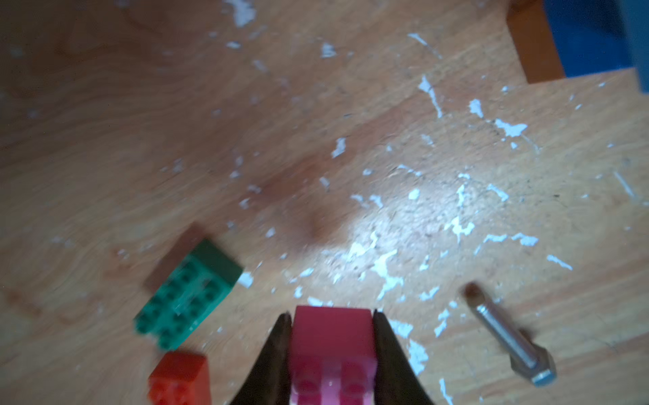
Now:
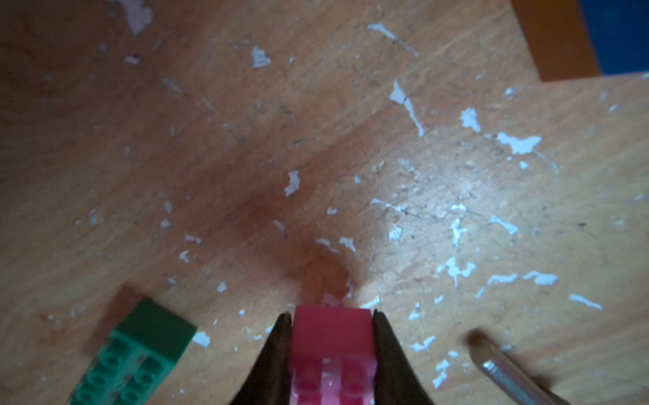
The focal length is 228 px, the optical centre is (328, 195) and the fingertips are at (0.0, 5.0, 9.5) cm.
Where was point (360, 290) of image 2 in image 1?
[382, 242]
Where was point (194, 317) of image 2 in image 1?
[243, 258]
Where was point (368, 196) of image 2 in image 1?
[396, 162]
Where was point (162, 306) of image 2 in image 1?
[217, 247]
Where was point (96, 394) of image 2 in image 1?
[164, 310]
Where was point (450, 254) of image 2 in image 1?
[455, 214]
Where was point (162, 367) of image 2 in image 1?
[220, 291]
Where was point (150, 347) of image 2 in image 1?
[214, 271]
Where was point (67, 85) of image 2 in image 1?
[181, 59]
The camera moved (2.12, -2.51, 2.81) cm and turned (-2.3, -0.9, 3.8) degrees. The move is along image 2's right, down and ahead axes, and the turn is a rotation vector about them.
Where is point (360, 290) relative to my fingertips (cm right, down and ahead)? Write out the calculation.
Same point in image 1: (382, 242)
Lens distortion: small
Corrected for the turn = (382, 242) rotated by (2.3, 0.9, -3.8) degrees = (388, 229)
Disparity in y = 229 - 290 = -61 px
Pixels from centre = 229 - 195 = 34 px
Depth = (focal length * move down - pixels from centre * move ahead) / disparity = (228 * (-2.51) - 34 * 2.81) / (-61) = (-572.28 - 95.54) / (-61) = -667.82 / (-61) = 10.9 cm
Right of the camera ~ 1.6 cm
Down from the camera ~ 4.3 cm
From the fingertips = (right, down, depth) - fingertips = (1.6, 4.3, 10.9) - (0.0, 5.0, 9.5) = (1.6, -0.7, 1.4) cm
Between the fingers? no
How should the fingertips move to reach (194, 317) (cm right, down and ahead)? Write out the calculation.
Same point in image 1: (243, 258)
Lens distortion: small
Corrected for the turn = (243, 258) rotated by (2.3, 0.9, -3.8) degrees = (252, 253)
Disparity in y = 253 - 317 = -64 px
Pixels from centre = 253 - 195 = 58 px
Depth = (focal length * move down - pixels from centre * move ahead) / disparity = (228 * (-2.51) - 58 * 2.81) / (-64) = (-572.28 - 162.98) / (-64) = -735.26 / (-64) = 11.5 cm
Right of the camera ~ -6.8 cm
Down from the camera ~ 5.8 cm
From the fingertips = (right, down, depth) - fingertips = (-6.8, 5.8, 11.5) - (0.0, 5.0, 9.5) = (-6.8, 0.8, 2.0) cm
Between the fingers? no
